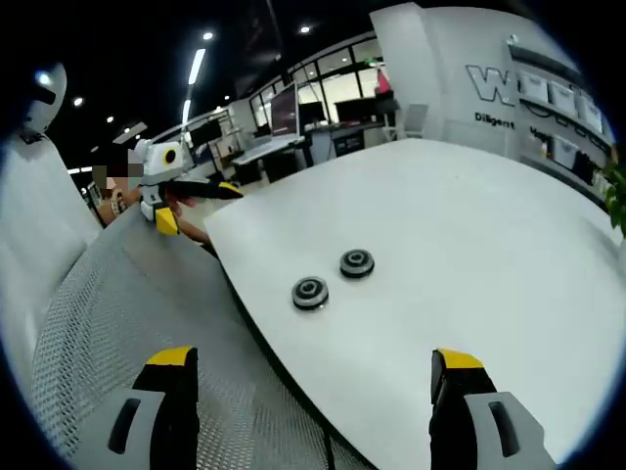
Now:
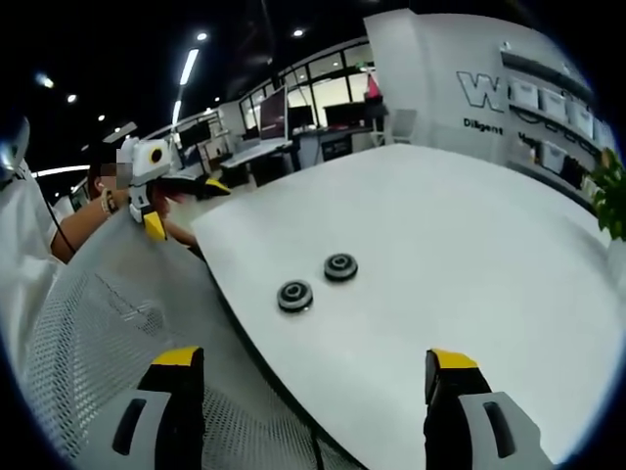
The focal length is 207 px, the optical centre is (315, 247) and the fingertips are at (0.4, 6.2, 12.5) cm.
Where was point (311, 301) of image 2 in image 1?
[327, 298]
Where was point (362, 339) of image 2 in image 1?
[378, 338]
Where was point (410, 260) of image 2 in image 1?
[426, 257]
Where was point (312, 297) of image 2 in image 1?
[327, 294]
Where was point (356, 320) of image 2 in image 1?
[372, 318]
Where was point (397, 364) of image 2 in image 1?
[411, 364]
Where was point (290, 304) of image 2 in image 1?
[305, 301]
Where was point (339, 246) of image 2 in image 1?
[355, 241]
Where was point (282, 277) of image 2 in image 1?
[296, 274]
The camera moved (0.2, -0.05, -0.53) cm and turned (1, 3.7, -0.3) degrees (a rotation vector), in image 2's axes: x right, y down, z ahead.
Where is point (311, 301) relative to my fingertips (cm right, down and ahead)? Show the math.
In image 1: (327, 298)
Lens distortion: small
With the camera's turn undone = (327, 298) rotated by (-1, -3.7, 0.3) degrees = (313, 302)
Shift in x = 313 − 311 = 2 px, too small to triangulate
Depth ≈ 23.7 cm
Right of the camera = (x − centre x) × depth / focal length = (311 − 315) × 23.7 / 207 = -0.5 cm
Down from the camera = (y − centre y) × depth / focal length = (301 − 247) × 23.7 / 207 = 6.2 cm
From the fingertips = (right, down, depth) − fingertips = (-0.5, 6.2, 23.7) − (0.4, 6.2, 12.5) = (-0.9, 0.0, 11.2) cm
Between the fingers? no
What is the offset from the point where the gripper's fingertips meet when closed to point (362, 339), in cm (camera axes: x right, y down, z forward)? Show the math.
In image 1: (378, 338)
Lens distortion: small
With the camera's turn undone = (378, 338) rotated by (-1, -3.7, 0.3) degrees = (364, 341)
Shift in x = 364 − 362 = 2 px, too small to triangulate
Depth ≈ 19.3 cm
Right of the camera ≈ 4.8 cm
Down from the camera ≈ 9.3 cm
From the fingertips = (right, down, depth) − fingertips = (4.8, 9.3, 19.3) − (0.4, 6.2, 12.5) = (4.4, 3.1, 6.8) cm
Between the fingers? no
